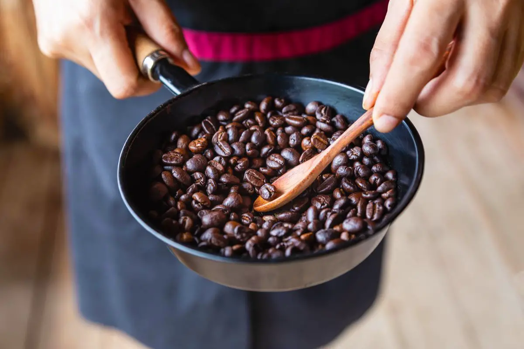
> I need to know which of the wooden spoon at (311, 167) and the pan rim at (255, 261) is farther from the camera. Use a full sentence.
Of the wooden spoon at (311, 167) and the pan rim at (255, 261), the one sitting further away is the wooden spoon.
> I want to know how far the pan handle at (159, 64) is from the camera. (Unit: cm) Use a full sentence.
The distance between the lens and the pan handle at (159, 64) is 45.0 cm.
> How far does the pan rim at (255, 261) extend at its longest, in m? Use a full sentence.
The actual length of the pan rim at (255, 261) is close to 0.150 m.
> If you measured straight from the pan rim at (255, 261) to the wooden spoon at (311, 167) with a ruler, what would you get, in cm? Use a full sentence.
The distance from the pan rim at (255, 261) to the wooden spoon at (311, 167) is 8.2 cm.
